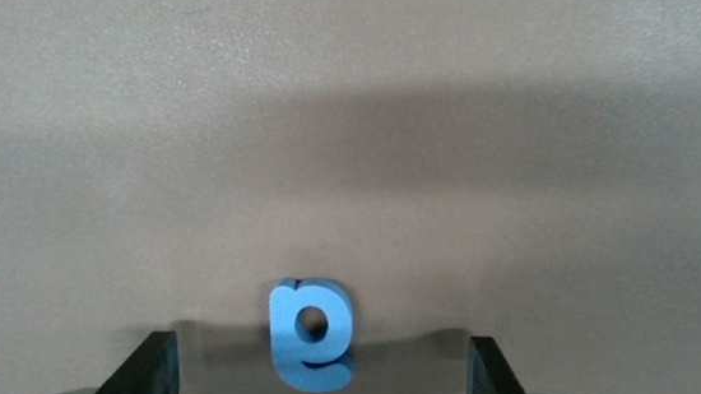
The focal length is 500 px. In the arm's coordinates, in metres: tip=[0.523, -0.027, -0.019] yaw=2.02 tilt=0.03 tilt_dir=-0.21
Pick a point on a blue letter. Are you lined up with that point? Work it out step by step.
Blue letter: at (312, 361)
Going straight down, the gripper lands at: (323, 359)
Offset right in the image ≈ -0.001 m
Offset up in the image ≈ 0.010 m
Image right, in the arm's axes = (cos(yaw), sin(yaw)) = (cos(2.02), sin(2.02)) = (-0.434, 0.901)
Image up, in the arm's axes = (-sin(yaw), cos(yaw)) = (-0.901, -0.434)
Move = offset right × image right + offset up × image up = -0.001 × (-0.434, 0.901) + 0.010 × (-0.901, -0.434) = (-0.009, -0.005) m
Goal = tip + move = (0.523, -0.027) + (-0.009, -0.005) = (0.514, -0.032) m
Distance to move = √((-0.009)² + (-0.005)²) = 0.010 m
Lined up (within 0.02 m)? 0.010 < 0.02, so yes
